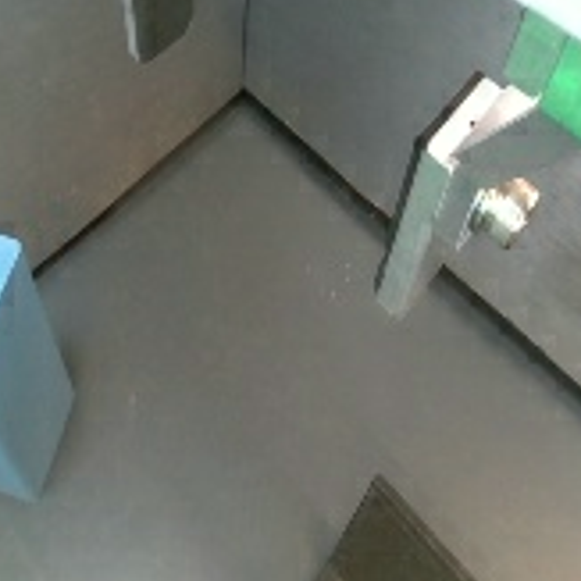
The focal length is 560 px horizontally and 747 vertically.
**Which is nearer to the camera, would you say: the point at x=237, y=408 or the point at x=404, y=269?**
point at x=404, y=269

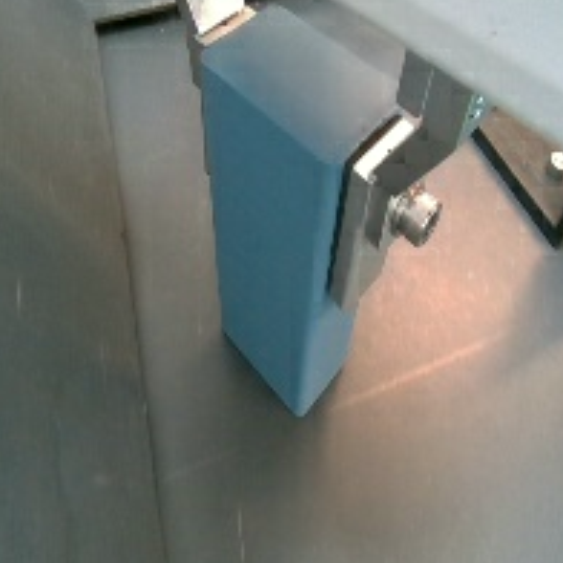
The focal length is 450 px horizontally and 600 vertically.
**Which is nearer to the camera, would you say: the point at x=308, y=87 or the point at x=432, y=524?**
point at x=308, y=87

